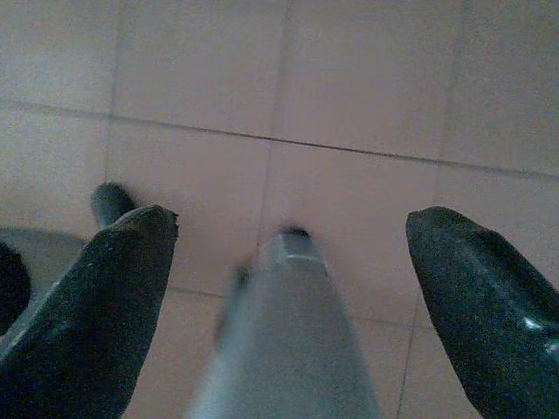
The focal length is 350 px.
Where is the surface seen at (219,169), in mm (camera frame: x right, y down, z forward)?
(-105, -61, 613)

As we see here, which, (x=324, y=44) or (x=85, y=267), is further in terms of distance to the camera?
(x=324, y=44)

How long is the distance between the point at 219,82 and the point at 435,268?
58.5 cm

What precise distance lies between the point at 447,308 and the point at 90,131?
0.683 m

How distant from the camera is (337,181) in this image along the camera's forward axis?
0.603 metres

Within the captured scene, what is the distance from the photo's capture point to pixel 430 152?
0.592m

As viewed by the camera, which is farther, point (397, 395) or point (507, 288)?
point (397, 395)

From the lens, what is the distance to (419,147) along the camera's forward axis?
23.35 inches

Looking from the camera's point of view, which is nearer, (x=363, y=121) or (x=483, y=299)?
(x=483, y=299)

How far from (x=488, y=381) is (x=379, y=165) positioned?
0.557 m

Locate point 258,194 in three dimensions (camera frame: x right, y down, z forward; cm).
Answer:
(-3.8, -1.8, 61.1)

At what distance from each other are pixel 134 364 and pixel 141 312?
0.010m

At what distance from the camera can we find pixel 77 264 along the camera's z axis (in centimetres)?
6.7

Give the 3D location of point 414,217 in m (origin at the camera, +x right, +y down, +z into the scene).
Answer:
(0.037, 0.004, 0.098)

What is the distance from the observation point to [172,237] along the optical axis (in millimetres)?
100

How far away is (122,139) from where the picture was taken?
624 mm

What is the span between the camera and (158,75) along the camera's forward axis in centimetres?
61.3

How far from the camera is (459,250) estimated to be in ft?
0.242

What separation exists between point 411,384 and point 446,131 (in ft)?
1.461

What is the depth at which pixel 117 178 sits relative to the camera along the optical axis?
627 mm
